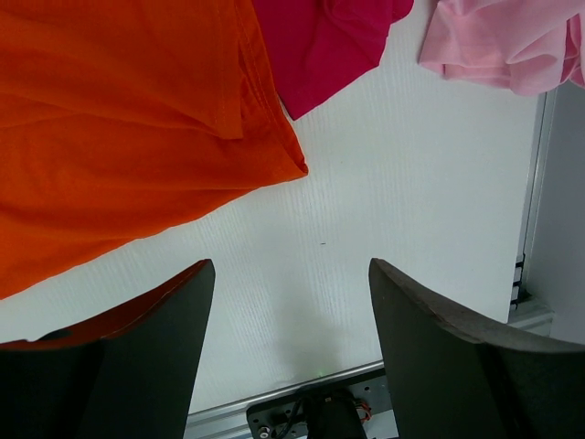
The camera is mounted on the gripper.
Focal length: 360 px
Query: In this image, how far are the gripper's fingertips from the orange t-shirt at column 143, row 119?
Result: 174mm
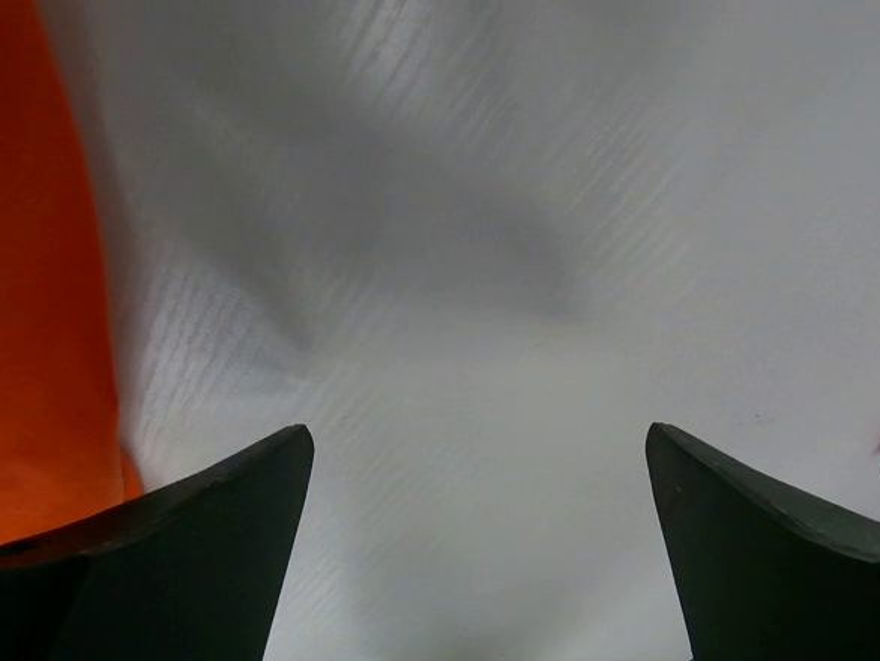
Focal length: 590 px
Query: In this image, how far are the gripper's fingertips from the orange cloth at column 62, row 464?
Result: 104mm
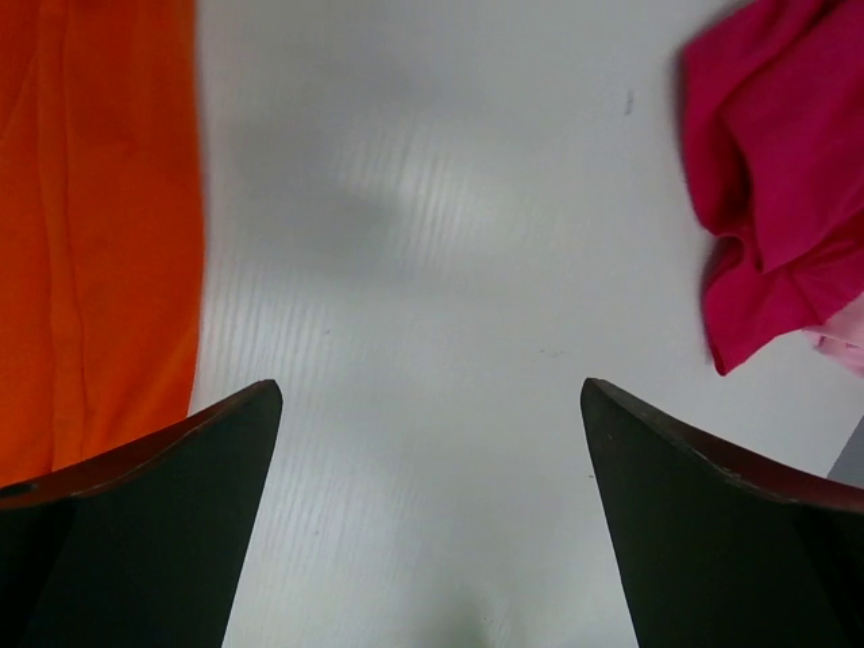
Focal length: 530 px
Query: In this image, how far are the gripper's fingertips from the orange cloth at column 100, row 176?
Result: 169mm
